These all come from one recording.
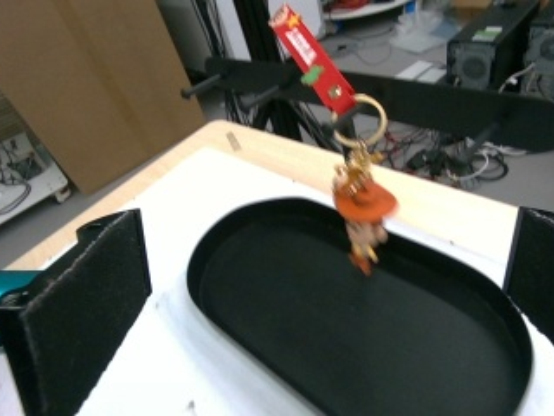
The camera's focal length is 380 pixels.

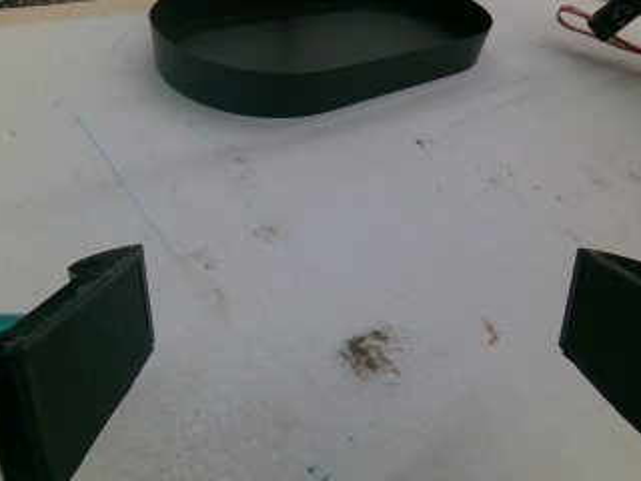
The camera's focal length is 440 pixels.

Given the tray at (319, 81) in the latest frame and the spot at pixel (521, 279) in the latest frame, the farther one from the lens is the tray at (319, 81) in the latest frame.
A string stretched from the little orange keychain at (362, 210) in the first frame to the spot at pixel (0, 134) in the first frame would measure two hundred forty-eight centimetres.
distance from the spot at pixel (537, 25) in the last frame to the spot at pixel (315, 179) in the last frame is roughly forty-five centimetres
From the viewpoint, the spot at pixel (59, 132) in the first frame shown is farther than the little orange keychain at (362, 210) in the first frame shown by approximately one hundred forty-three centimetres.
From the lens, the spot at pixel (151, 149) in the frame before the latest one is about one hundred ninety-six centimetres away.
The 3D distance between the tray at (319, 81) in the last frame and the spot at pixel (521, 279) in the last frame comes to seventeen centimetres.
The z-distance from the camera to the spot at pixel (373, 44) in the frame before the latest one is two hundred thirty-one centimetres.
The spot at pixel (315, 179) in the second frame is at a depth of twenty-five centimetres.
